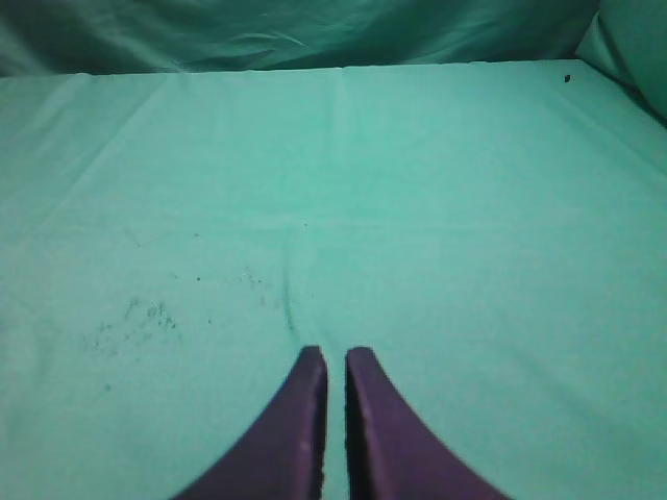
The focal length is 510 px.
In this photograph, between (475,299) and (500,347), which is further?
(475,299)

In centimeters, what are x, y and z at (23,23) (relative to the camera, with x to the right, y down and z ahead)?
(-44.0, -29.4, 72.5)

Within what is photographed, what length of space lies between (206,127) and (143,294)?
26.3 centimetres

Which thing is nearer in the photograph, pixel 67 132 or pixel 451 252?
pixel 451 252

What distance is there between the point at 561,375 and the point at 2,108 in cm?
69.4

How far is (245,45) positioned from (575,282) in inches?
22.03

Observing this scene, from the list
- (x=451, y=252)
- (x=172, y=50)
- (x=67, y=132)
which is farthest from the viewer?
(x=172, y=50)

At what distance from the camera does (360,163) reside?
48.1cm

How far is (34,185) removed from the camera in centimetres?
48.2

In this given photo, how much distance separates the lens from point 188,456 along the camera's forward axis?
0.256m

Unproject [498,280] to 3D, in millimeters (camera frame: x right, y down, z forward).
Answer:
(109, 33, 343)

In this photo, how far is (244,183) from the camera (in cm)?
46.3

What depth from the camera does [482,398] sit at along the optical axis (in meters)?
0.272

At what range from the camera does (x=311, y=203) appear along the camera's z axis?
16.98 inches

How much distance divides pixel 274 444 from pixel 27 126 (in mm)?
644

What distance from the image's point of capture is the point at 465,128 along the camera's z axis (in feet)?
1.711

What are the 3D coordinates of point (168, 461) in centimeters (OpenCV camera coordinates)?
(-8.2, 11.3, 25.4)

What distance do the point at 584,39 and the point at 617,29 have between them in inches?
3.17

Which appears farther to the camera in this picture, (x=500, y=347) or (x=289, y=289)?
(x=289, y=289)

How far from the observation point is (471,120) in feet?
1.757

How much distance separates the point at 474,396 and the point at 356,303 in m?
0.094

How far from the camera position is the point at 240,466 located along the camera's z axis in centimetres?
7.0

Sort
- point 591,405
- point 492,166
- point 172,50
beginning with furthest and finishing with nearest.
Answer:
point 172,50 → point 492,166 → point 591,405
